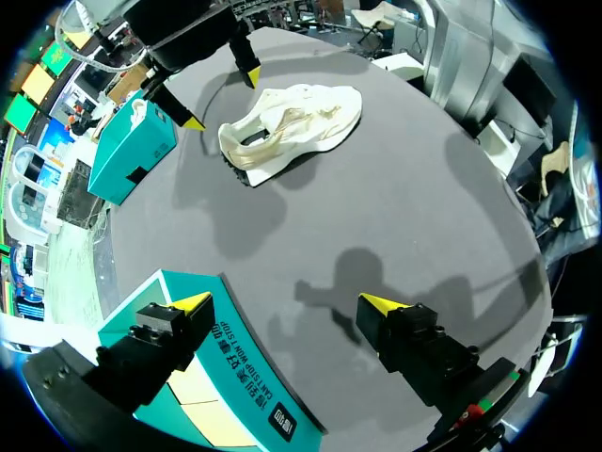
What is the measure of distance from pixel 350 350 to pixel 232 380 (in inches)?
6.99

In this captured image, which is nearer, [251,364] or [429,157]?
[251,364]

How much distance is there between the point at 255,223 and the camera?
1.123ft

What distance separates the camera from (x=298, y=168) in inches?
13.94

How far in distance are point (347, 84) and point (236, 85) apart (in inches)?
13.15

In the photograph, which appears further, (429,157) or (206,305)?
(429,157)

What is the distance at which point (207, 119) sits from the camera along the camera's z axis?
462 mm

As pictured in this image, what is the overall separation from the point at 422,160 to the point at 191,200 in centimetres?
47.9

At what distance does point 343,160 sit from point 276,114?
0.148m

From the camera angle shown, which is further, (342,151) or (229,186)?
(229,186)

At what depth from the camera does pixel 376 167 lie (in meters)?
0.322

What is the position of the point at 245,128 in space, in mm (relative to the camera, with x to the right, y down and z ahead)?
(-89, -174, 321)

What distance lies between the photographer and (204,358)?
0.169m

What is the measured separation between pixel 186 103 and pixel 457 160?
2.647ft

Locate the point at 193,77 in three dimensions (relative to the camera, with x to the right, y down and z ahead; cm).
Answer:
(-43.4, -63.3, 59.5)

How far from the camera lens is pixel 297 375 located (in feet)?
0.844

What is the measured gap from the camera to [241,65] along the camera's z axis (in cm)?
18.2

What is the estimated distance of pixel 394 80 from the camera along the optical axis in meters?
0.372

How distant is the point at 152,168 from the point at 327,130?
0.501 m

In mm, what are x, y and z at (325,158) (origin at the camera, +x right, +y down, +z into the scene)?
(57, -122, 348)

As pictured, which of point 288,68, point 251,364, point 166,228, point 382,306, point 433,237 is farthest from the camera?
point 288,68

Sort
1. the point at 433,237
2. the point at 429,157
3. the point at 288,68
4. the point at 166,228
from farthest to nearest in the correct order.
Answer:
the point at 288,68
the point at 166,228
the point at 429,157
the point at 433,237

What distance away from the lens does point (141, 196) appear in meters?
0.444
